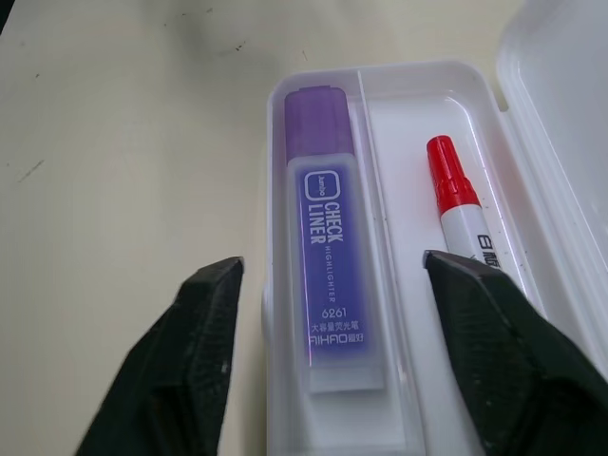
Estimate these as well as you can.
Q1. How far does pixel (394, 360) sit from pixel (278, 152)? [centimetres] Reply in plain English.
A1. Pixel (278, 152) and pixel (394, 360) are 9.0 cm apart.

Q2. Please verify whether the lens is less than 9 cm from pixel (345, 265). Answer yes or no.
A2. No

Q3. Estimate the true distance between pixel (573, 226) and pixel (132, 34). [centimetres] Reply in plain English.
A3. A string stretched from pixel (573, 226) to pixel (132, 34) would measure 23.1 cm.

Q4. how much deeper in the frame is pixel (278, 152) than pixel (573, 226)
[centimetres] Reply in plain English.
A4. The distance from the camera to pixel (278, 152) exceeds that to pixel (573, 226) by 3.8 cm.

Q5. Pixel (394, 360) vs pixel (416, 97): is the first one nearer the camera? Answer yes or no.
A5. Yes

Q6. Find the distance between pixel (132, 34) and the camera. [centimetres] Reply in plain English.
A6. The picture puts pixel (132, 34) at a depth of 20.8 cm.

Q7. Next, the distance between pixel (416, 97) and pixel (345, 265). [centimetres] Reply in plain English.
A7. The direct distance between pixel (416, 97) and pixel (345, 265) works out to 9.7 cm.

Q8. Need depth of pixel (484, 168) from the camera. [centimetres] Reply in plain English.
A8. The distance between the camera and pixel (484, 168) comes out to 14.6 cm.

